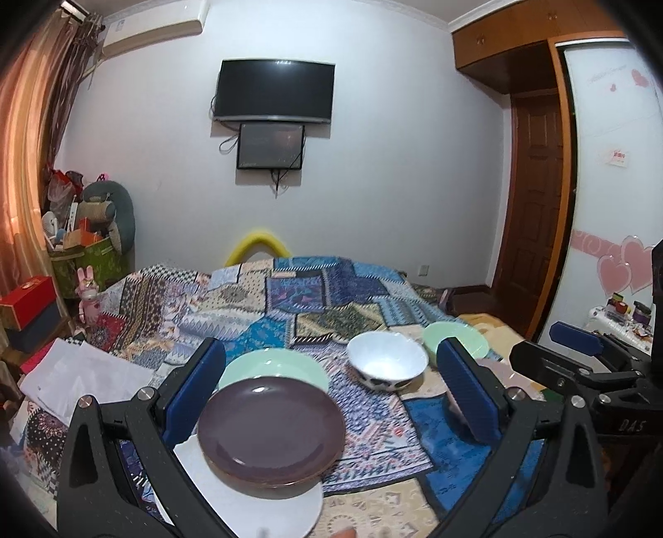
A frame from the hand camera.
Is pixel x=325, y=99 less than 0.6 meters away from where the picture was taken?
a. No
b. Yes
a
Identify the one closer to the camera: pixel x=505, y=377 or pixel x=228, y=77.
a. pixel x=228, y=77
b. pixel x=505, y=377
b
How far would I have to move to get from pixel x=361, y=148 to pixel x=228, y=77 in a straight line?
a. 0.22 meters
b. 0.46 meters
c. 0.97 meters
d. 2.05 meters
c
